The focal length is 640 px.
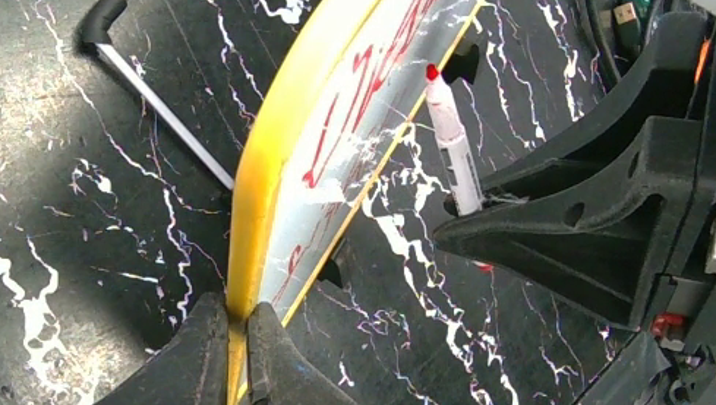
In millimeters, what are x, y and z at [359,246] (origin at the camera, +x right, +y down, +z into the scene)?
(0, 24, 350)

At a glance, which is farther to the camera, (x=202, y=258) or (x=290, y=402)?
(x=202, y=258)

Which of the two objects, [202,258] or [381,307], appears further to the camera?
[381,307]

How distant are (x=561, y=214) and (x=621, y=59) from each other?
328 millimetres

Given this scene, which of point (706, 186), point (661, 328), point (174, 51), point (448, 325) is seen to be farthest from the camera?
point (448, 325)

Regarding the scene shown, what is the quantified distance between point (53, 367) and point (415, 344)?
203mm

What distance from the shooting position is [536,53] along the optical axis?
0.45m

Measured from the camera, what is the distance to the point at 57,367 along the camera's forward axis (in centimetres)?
24.8

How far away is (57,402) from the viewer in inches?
9.73

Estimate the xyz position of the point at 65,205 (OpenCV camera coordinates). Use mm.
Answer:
(-124, 1, 254)

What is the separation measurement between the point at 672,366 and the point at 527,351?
0.17 m

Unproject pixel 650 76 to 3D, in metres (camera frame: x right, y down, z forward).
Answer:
(0.079, -0.034, 0.191)

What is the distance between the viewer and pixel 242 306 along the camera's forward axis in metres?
0.12

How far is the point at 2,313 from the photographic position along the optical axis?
235 mm

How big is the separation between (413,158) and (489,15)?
0.11 meters

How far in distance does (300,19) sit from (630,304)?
0.669ft

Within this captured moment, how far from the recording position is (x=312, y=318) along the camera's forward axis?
329 mm

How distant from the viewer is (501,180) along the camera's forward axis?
254 millimetres

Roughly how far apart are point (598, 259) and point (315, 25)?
183 mm

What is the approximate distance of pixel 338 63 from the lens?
8.2 cm

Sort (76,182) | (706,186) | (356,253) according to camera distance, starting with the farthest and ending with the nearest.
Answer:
1. (356,253)
2. (76,182)
3. (706,186)

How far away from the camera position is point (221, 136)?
0.30 meters

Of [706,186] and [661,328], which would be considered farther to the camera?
[661,328]
